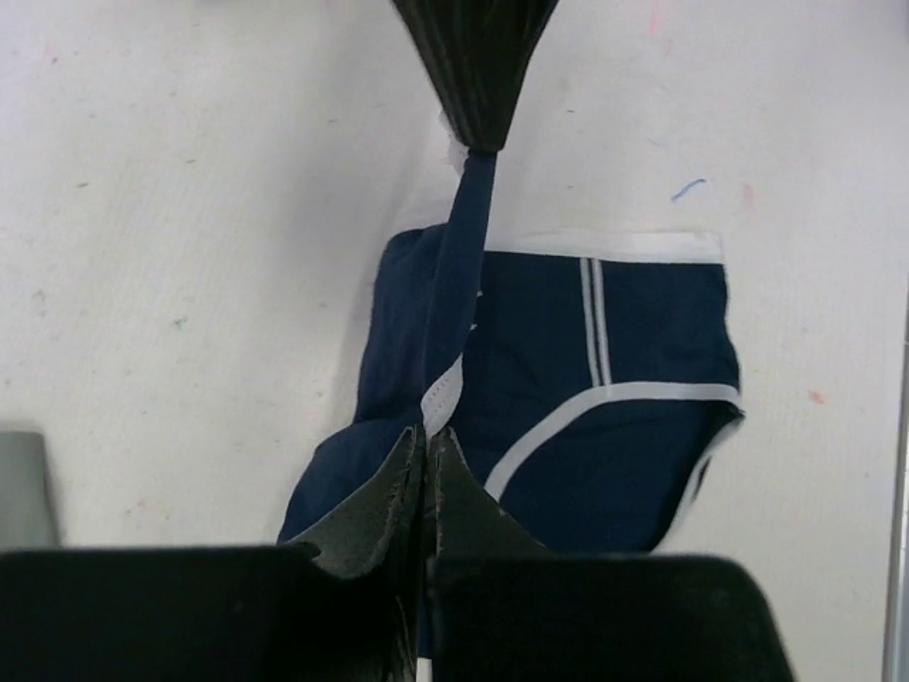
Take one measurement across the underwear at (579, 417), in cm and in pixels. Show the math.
Actual size ~ 18.0 cm
Opposite edges: (368, 341), (706, 463)
Size in the image = sqrt((706 - 368)**2 + (463 - 341)**2) = 359 px
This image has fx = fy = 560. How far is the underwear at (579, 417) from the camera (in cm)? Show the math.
Distance = focal length * actual size / size in the image = 560 * 18.0 / 359 = 28.1 cm
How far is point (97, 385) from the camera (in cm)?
26.0
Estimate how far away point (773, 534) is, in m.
0.27
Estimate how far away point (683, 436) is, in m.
0.28
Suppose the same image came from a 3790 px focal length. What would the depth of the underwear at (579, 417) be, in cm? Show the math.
Distance = focal length * actual size / size in the image = 3790 * 18.0 / 359 = 190.0 cm
